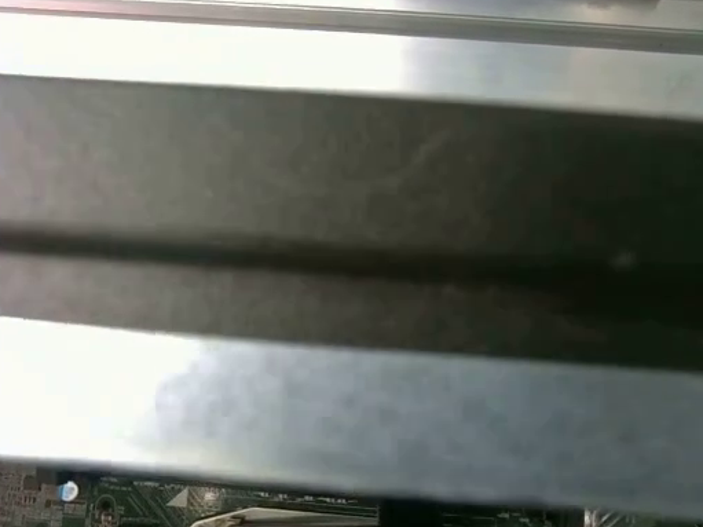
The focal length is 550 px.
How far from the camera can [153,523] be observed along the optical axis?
17.0cm

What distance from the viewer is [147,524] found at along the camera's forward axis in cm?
17.0

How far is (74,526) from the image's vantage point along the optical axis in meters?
0.17

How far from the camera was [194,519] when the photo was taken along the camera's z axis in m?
0.17

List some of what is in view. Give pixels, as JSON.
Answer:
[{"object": "case wall", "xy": [376, 189]}]

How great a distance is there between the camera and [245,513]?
16.8 cm

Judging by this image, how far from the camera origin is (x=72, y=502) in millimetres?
173

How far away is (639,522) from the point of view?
0.16m
